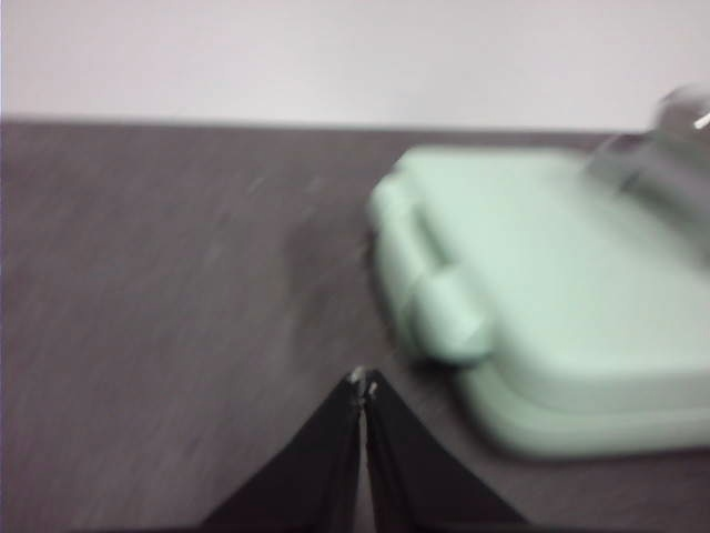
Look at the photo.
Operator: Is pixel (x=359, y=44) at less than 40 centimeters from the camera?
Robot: No
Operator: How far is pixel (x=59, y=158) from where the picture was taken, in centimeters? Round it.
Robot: 55 centimeters
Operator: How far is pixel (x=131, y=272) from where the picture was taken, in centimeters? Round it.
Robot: 38 centimeters
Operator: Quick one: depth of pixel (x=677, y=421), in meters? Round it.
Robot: 0.23 meters
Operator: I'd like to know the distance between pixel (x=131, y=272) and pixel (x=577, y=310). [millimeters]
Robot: 312 millimeters
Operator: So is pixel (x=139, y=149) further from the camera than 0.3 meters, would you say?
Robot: Yes
